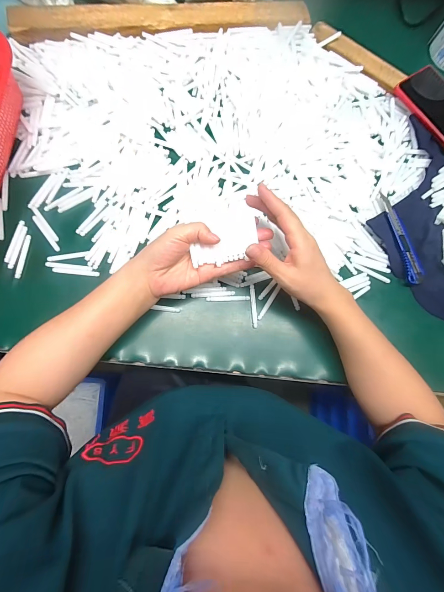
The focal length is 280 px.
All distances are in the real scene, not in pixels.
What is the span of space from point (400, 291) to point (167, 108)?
1.423 ft

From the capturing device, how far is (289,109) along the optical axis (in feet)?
1.411

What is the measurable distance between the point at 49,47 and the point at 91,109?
0.116 metres

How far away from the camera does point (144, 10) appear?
0.424m

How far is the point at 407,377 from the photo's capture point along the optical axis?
1.077ft

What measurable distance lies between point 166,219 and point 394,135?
37.4 centimetres

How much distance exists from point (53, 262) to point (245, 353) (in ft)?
0.914

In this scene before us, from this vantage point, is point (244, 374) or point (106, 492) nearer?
point (106, 492)

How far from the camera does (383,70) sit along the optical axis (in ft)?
1.472

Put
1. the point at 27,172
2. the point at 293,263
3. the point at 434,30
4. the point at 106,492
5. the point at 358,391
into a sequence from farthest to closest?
the point at 434,30 > the point at 27,172 > the point at 358,391 > the point at 293,263 > the point at 106,492

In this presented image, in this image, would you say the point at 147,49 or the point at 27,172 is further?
the point at 147,49

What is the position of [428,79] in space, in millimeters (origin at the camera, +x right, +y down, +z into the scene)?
(384, -403, 527)

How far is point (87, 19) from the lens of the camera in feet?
1.367

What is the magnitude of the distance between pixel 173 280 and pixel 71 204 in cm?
19.8

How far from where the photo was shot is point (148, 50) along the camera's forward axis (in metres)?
0.431

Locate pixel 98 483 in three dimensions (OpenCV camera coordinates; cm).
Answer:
(-8.9, 13.6, 20.5)

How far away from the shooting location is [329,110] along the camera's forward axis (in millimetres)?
438

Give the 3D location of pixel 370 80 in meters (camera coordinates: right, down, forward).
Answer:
(0.236, -0.344, 0.451)

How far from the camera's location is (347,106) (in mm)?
446

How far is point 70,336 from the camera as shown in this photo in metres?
0.305

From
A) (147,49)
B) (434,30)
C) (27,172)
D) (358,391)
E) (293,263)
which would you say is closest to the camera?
(293,263)

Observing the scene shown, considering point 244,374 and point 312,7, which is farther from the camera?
point 312,7

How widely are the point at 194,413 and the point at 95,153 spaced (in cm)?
37.0
